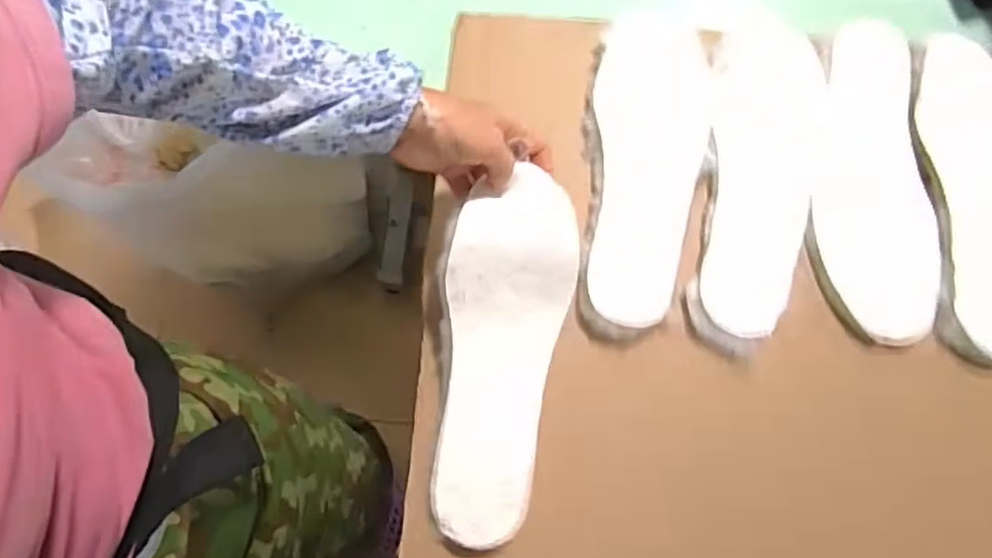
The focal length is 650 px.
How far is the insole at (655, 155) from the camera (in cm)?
53.7
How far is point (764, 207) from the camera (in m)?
0.523
